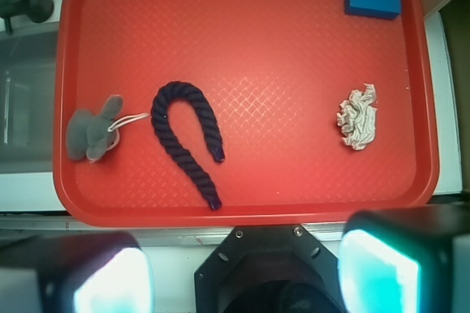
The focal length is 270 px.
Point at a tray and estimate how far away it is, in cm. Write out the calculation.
Position in the image: (243, 207)
Edge pixels: (56, 92), (432, 92)
Size in pixels = 432 - 56 = 376 px
Actual size ~ 40.5 cm
Depth = focal length * actual size / size in pixels = 270 * 40.5 / 376 = 29.1 cm
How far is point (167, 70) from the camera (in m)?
0.289
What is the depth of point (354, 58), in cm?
29.1
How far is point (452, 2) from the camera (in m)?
0.281
